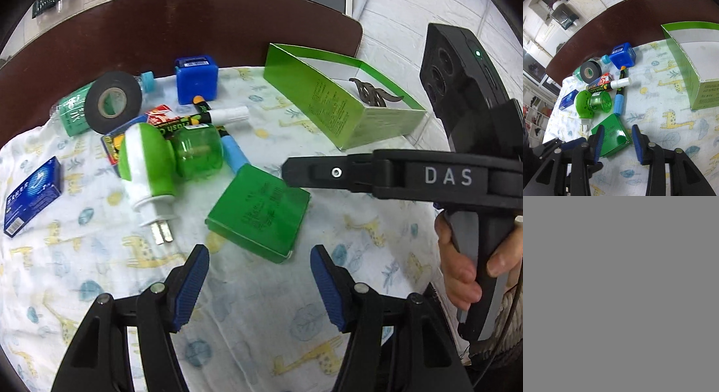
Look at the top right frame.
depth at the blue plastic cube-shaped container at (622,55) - 21.3 cm
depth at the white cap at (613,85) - 18.6 cm
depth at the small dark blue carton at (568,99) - 30.9 cm
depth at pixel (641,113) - 15.6 cm
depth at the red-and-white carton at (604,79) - 24.4 cm
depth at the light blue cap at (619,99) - 18.1 cm
